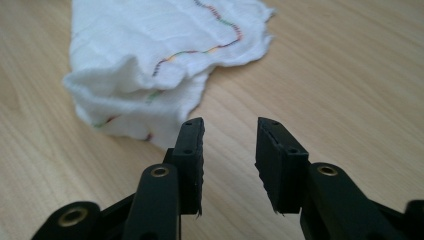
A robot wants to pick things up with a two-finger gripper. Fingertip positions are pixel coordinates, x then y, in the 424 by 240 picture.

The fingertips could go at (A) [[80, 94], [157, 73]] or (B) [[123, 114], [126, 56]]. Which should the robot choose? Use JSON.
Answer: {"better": "B", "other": "slips"}

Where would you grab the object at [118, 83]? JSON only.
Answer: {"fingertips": [[111, 55], [120, 113]]}

